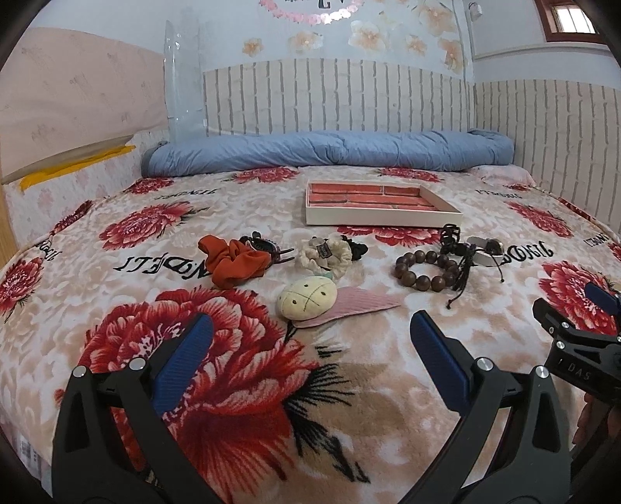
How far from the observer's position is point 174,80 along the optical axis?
1.073 metres

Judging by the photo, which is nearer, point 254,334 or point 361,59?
point 254,334

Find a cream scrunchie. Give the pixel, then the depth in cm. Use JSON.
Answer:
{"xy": [326, 253], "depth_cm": 31.8}

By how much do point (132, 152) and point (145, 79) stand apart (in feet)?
1.510

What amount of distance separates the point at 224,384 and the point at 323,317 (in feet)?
0.364

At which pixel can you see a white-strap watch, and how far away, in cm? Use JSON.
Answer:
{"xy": [482, 255], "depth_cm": 31.6}

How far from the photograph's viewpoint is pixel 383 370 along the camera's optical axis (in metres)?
0.171

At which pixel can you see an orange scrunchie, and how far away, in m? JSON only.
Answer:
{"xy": [233, 263], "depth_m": 0.267}

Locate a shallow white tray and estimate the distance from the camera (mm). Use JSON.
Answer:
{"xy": [381, 220], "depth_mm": 442}

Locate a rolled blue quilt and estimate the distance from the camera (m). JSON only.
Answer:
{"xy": [330, 154], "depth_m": 0.993}

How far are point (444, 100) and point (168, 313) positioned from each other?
180.3 cm

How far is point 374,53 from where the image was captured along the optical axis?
1086mm

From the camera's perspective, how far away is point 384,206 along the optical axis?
0.545 meters

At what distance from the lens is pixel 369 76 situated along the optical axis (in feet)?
3.834

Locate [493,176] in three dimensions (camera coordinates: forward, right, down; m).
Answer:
(0.878, 0.886, -0.344)

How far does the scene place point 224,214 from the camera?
509mm

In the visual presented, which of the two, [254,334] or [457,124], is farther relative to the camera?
[457,124]

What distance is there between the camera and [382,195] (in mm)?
635

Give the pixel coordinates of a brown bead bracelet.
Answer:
[427, 270]

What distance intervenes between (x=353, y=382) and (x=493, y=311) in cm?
19.1

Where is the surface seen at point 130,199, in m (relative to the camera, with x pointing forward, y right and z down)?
(0.724, -0.693, -0.184)

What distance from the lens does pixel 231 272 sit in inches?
10.21

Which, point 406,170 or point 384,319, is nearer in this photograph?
point 384,319
